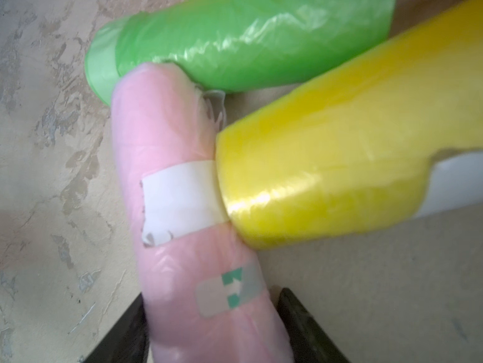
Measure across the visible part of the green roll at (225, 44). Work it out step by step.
Real size ~ 14.6 cm
Opposite edges: (85, 59), (389, 28)
Size in pixels = sqrt((389 - 85)**2 + (59 - 28)**2) = 306 px
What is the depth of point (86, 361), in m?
0.06
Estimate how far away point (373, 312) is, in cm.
8.6
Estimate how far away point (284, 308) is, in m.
0.09
